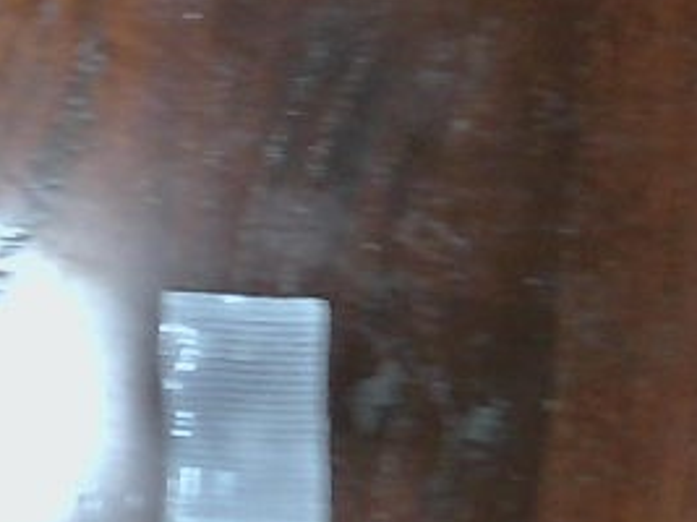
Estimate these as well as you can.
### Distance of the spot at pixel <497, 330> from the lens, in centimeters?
24.3 cm.

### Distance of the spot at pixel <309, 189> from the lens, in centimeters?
23.9 cm.

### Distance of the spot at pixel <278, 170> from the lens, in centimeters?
23.8 cm.

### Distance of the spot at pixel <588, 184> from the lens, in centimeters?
24.2 cm.

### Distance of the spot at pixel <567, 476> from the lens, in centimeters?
24.6 cm.

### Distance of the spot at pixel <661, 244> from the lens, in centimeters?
24.3 cm.

